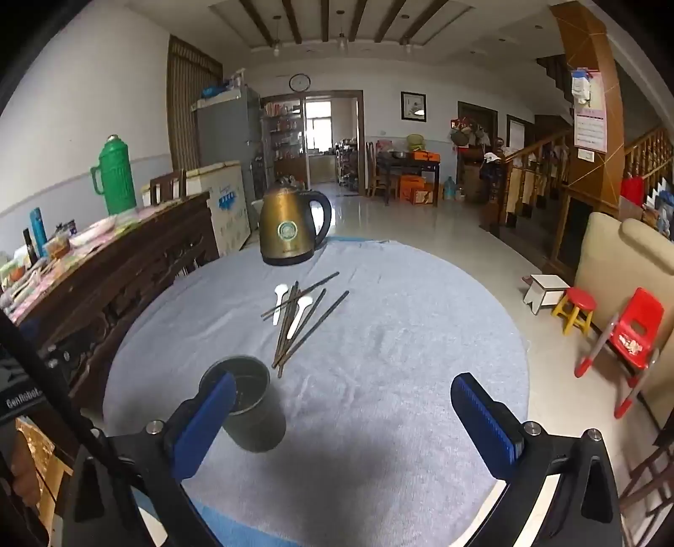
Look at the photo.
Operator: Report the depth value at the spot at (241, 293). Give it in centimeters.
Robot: Maybe 57.4 centimeters.
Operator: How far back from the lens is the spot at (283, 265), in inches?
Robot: 26.8 inches.
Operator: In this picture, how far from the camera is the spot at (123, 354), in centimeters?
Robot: Looks like 37.8 centimeters.
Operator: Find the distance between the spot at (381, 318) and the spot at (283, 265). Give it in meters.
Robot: About 0.331 meters.
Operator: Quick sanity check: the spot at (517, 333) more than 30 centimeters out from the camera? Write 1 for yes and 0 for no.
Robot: 1
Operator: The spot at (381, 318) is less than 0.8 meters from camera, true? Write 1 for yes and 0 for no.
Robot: 1
